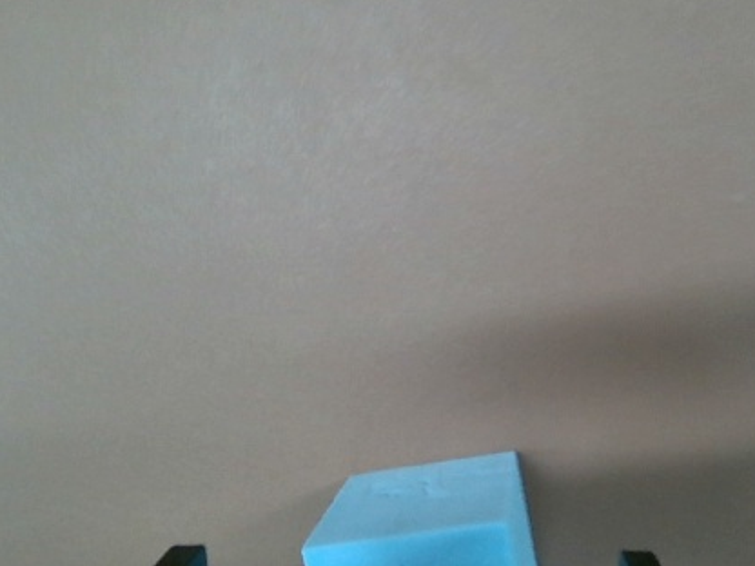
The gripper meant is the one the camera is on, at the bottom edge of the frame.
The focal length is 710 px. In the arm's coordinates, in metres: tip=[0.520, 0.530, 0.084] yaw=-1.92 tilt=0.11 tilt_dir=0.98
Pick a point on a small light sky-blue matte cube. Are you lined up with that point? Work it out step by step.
Small light sky-blue matte cube: pixel (418, 556)
Where the gripper would land: (433, 523)
Error right in the image ≈ -0.004 m
Error up in the image ≈ -0.007 m
Image right, in the arm's axes = (cos(yaw), sin(yaw)) = (cos(-1.92), sin(-1.92)) = (-0.342, -0.940)
Image up, in the arm's axes = (-sin(yaw), cos(yaw)) = (0.940, -0.342)
Move = error right * image right + error up * image up = -0.004 * (-0.342, -0.940) + (-0.007) * (0.940, -0.342) = (-0.005, 0.006) m
Goal = tip + move = (0.520, 0.530) + (-0.005, 0.006) = (0.515, 0.536) m
Length of the move = sqrt((-0.005)^2 + 0.006^2) = 0.008 m
Lined up (within 0.02 m)? 0.008 < 0.02, so yes
